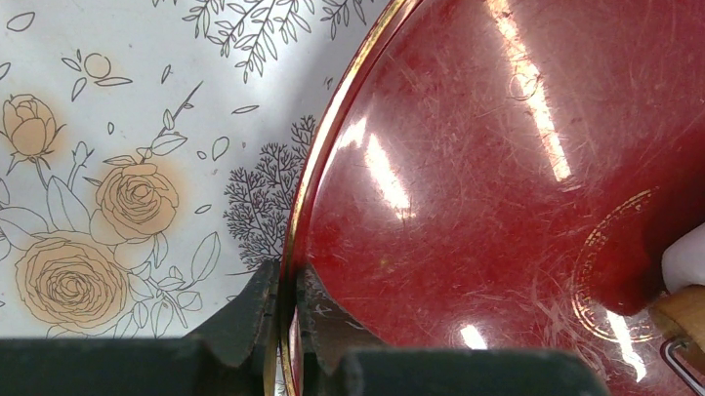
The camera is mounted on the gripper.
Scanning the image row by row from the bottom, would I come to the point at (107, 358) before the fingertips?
yes
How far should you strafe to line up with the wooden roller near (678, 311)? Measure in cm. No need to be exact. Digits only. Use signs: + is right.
14
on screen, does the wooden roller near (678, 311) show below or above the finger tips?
below
